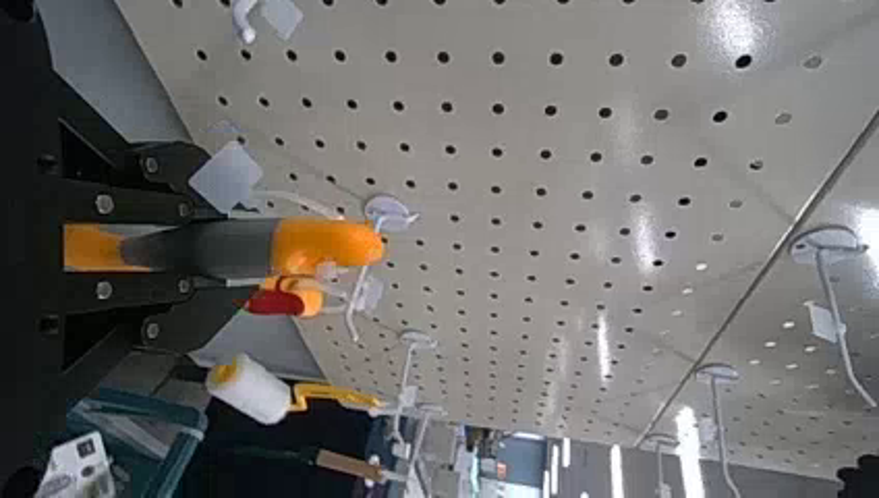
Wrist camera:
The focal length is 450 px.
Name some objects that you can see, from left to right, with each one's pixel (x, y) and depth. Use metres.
white paint roller: [245, 384]; 0.408 m
white metal pegboard hook: [386, 214]; 0.325 m
white metal pegboard hook: [426, 411]; 0.586 m
white pegboard: [596, 185]; 0.278 m
white metal pegboard hook: [716, 374]; 0.406 m
white pegboard: [795, 407]; 0.429 m
white metal pegboard hook: [819, 247]; 0.277 m

